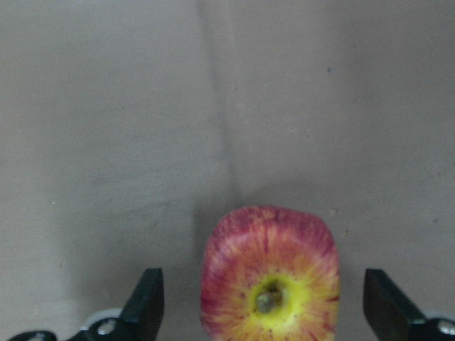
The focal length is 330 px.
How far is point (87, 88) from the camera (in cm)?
17.9
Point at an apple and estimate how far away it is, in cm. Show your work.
Pixel: (271, 278)
Opposite edges: (202, 273), (338, 273)
Size in pixels = 338 - 202 = 136 px
Physical size ≈ 5.2 cm
Depth = focal length · physical size / size in pixels = 330 · 5.2 / 136 = 12.6 cm
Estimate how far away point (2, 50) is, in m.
0.179
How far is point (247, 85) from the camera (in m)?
0.176
